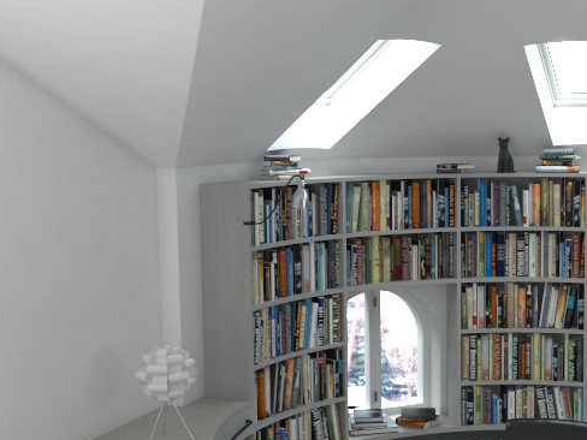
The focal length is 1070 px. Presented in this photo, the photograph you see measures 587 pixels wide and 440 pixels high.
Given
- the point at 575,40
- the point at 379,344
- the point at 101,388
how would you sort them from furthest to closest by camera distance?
the point at 379,344 > the point at 575,40 > the point at 101,388

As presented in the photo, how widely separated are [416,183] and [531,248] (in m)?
0.99

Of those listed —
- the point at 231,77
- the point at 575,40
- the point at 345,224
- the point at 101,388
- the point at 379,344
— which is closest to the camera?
the point at 231,77

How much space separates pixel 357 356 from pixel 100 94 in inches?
841

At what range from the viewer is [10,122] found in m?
5.39

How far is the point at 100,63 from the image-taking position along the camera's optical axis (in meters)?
5.19

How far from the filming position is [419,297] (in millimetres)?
8063

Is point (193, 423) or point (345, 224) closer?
point (193, 423)

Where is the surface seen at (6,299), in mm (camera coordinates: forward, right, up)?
(5387, -1391, -392)

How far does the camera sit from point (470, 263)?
7802 mm

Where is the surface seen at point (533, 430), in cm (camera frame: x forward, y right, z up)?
(602, 138, -121)

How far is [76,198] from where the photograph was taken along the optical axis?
5879mm

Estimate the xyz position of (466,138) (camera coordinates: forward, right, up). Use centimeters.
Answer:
(777, 127, 60)

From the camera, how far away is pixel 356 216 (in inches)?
295

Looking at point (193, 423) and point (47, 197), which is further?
point (193, 423)

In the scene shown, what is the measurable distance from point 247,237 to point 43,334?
1519 millimetres

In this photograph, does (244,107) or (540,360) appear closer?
(244,107)

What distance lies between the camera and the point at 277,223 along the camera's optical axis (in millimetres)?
7003

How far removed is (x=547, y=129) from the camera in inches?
299

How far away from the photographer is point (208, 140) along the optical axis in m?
6.37

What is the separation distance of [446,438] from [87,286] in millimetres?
3175

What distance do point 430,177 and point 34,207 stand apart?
10.1 feet

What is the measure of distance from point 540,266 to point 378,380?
3.82 metres
